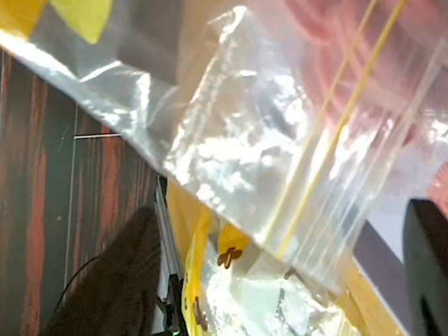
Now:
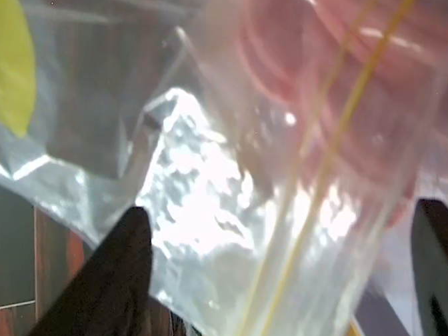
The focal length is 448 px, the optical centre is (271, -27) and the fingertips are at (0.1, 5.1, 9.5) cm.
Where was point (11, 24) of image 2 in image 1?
out of view
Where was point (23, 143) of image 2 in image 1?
[93, 49]
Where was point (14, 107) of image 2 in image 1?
[88, 17]
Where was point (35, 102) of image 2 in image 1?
[109, 13]
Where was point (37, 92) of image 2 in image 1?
[112, 4]
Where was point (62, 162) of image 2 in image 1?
[129, 66]
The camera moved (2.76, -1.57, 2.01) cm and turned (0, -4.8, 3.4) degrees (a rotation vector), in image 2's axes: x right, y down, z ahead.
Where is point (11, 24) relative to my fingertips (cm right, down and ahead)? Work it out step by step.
Same point in image 1: out of view, so can't triangulate
Depth ≈ 12.2 cm
Right of the camera = (x - centre x) × depth / focal length = (11 - 271) × 12.2 / 448 = -7.1 cm
Down from the camera = (y - centre y) × depth / focal length = (24 - (-27)) × 12.2 / 448 = 1.4 cm
Offset = (right, down, depth) - fingertips = (-7.1, 1.4, 12.2) - (0.1, 5.1, 9.5) = (-7.2, -3.7, 2.7) cm
Between the fingers? no
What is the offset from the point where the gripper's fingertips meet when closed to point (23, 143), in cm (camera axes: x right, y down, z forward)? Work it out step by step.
Same point in image 1: (93, 49)
Lens distortion: small
With the camera's turn undone = (93, 49) rotated by (0, 4.8, -3.4) degrees = (140, 56)
Parallax in x = 140 - 23 = 117 px
Pixels from centre = 140 - 271 = -131 px
Depth = (focal length × move right - pixels from centre × move ahead) / parallax = (448 × 2.76 - (-131) × 2.01) / 117 = (1236.48 - (-263.31)) / 117 = 1499.79 / 117 = 12.8 cm
Right of the camera ≈ -7.2 cm
Down from the camera ≈ 4.5 cm
Offset = (right, down, depth) - fingertips = (-7.2, 4.5, 12.8) - (0.1, 5.1, 9.5) = (-7.3, -0.6, 3.3) cm
Between the fingers? no
